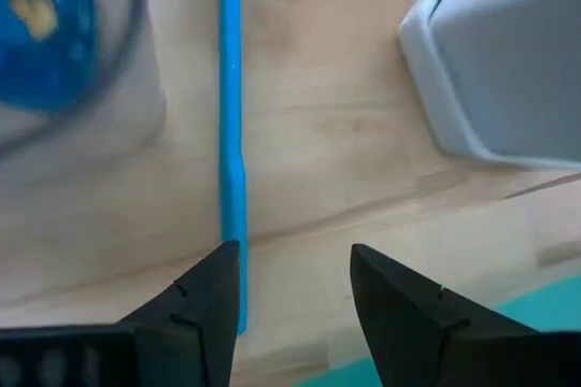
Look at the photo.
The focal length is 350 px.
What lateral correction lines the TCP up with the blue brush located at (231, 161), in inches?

1.0 in to the left.

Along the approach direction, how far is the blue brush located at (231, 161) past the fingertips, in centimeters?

About 5.3 cm.

